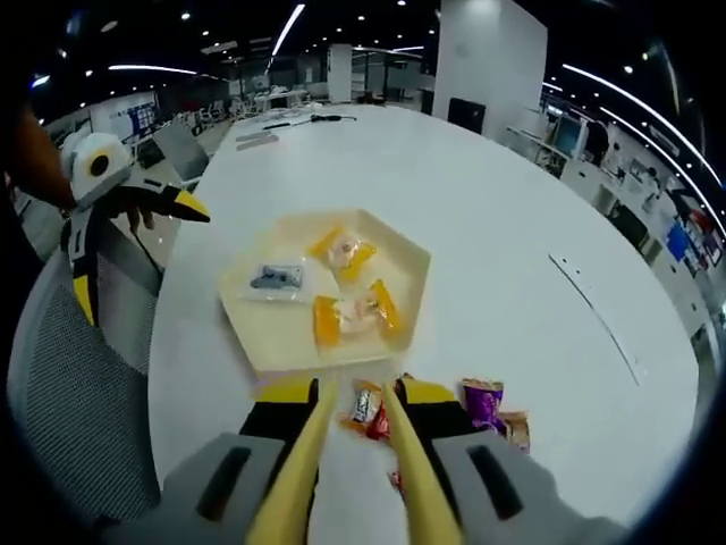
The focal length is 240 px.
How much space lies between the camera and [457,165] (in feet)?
1.783

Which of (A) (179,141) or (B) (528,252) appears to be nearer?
(B) (528,252)

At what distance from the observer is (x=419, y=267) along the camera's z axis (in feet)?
0.808

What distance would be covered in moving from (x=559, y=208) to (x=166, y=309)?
0.829 m

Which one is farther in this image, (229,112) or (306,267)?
(229,112)

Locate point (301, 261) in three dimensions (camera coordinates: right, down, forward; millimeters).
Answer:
(-64, -15, 257)

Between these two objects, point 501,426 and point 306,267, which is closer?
point 501,426

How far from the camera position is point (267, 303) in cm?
22.6

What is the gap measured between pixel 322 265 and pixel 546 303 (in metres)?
0.288

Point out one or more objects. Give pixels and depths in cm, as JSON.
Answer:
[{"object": "hexagonal tray", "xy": [414, 278], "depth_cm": 24.5}]

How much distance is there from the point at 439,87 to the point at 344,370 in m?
3.515

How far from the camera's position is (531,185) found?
1.725 ft

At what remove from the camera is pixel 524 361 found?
0.190 meters

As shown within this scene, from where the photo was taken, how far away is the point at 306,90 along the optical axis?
4341 mm

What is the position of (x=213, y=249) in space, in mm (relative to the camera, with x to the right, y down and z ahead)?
(-206, -37, 293)

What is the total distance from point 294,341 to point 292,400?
0.125 metres

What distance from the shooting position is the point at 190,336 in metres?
0.201

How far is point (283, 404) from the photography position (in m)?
0.078
